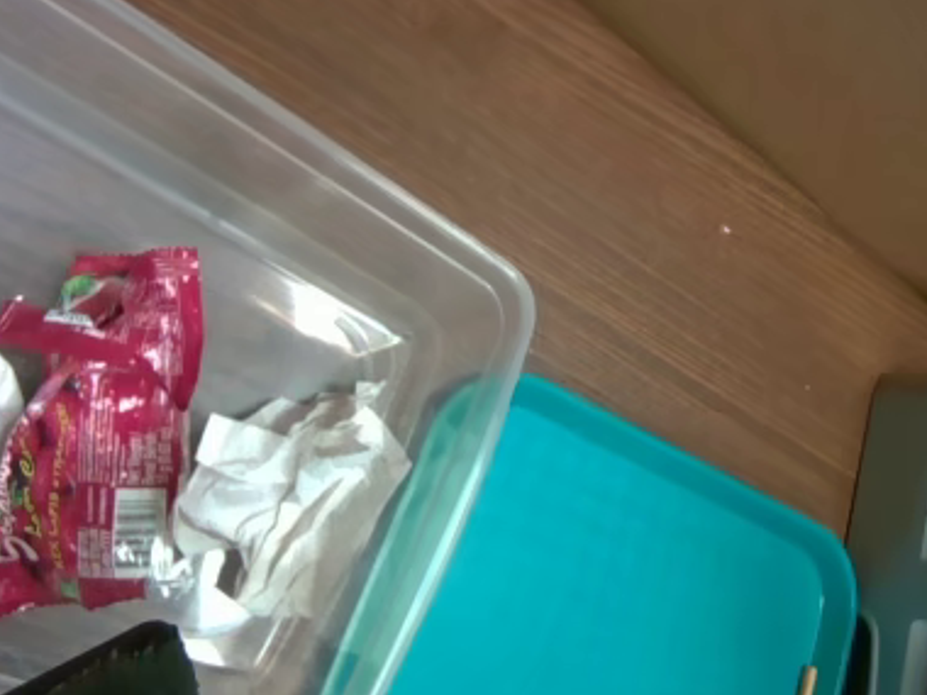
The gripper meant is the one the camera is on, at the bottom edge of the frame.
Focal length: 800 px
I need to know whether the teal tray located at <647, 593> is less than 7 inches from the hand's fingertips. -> nope
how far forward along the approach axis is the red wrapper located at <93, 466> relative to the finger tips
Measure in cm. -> 17.2 centimetres or so.
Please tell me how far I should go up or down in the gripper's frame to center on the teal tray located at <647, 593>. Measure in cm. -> The up/down offset of the teal tray located at <647, 593> from the tool axis, in the end effector's frame, is 21.8 centimetres down.
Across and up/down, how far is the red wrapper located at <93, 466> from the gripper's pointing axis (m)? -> The gripper should go 0.173 metres left and 0.080 metres down.
